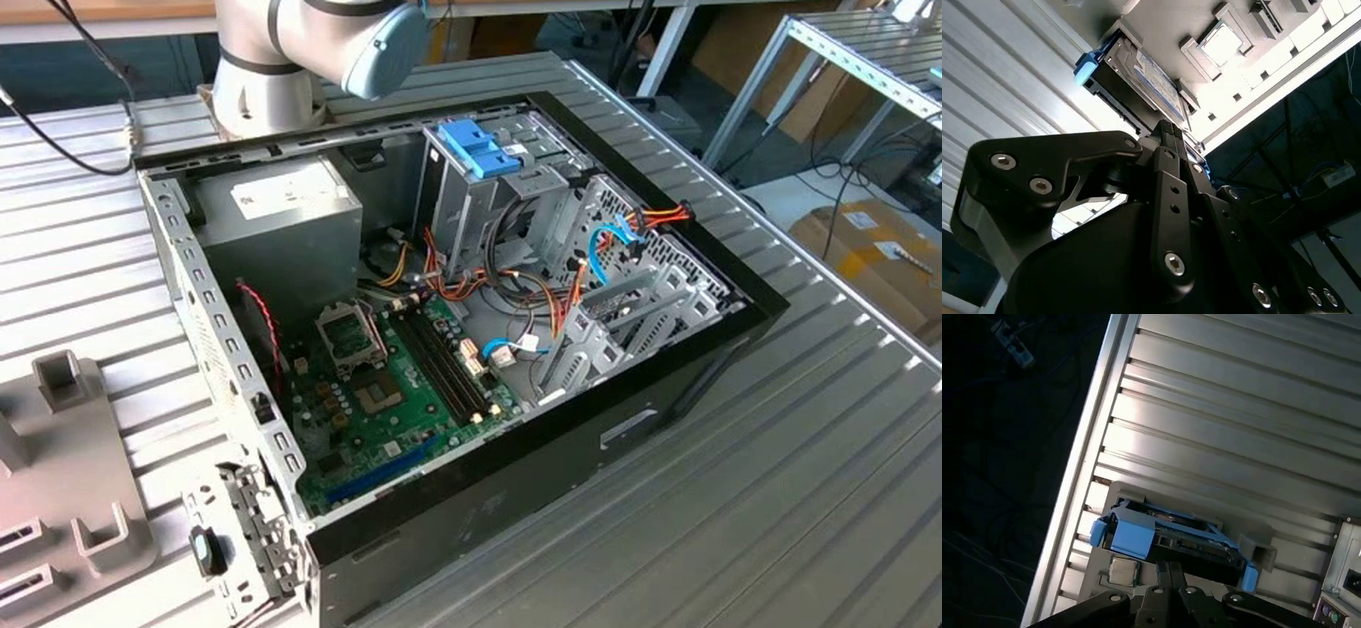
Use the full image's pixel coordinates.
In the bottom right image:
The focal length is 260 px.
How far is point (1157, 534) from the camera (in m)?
0.182
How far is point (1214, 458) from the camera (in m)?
0.335
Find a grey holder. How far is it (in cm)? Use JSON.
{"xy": [1256, 540], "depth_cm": 30.5}
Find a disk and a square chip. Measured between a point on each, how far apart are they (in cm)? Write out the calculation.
Disk: pixel (1170, 533), depth ≈ 19.3 cm
Square chip: pixel (1122, 571), depth ≈ 31.9 cm
Offset across the image ≈ 9.1 cm
Depth offset = 31.9 − 19.3 = 12.6 cm
Total distance = √(offset across the image² + depth offset²) = √(9.1² + 12.6²) = 15.5 cm
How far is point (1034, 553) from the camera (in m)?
1.170
